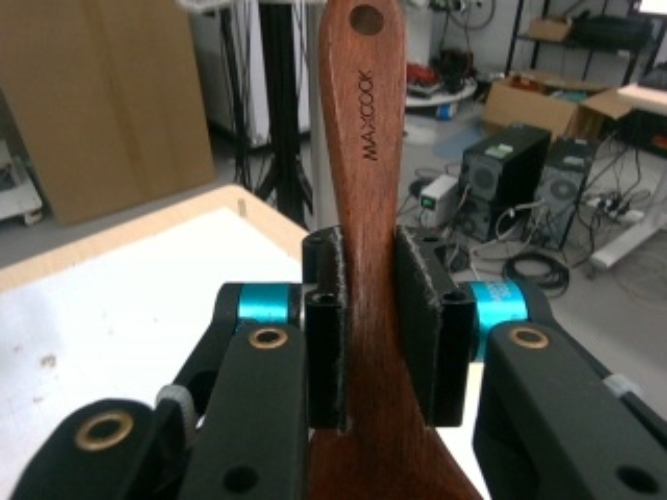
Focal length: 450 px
the wooden spatula near <367, 209> distance from viewpoint - 0.10 m
Distance (the wooden spatula near <367, 209>, point <559, 315>) - 1.58 m
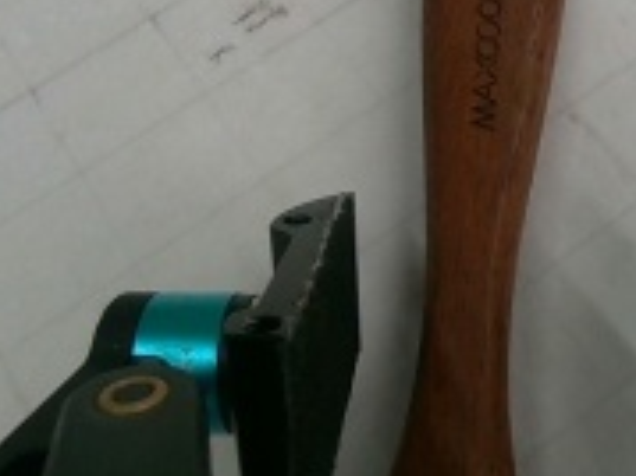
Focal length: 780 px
the wooden spoon handle near <492, 83> distance from viewpoint - 0.11 m
Distance (point <545, 374>, the wooden spoon handle near <492, 83>) - 0.04 m
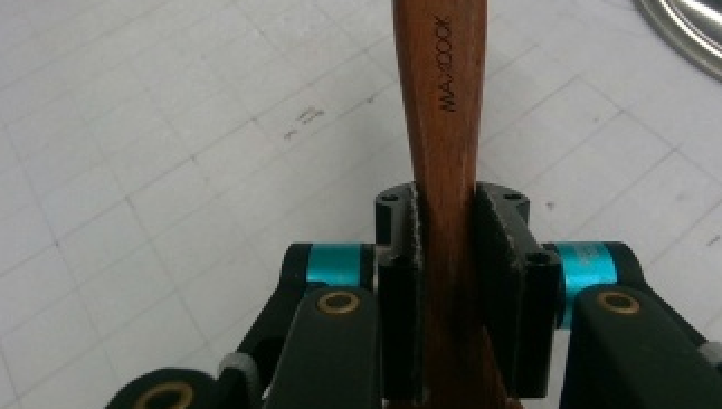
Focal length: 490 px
the brown wooden spatula near <439, 83> distance from viewpoint - 0.10 m
Distance (point <137, 318>, the brown wooden spatula near <439, 83>) - 0.11 m
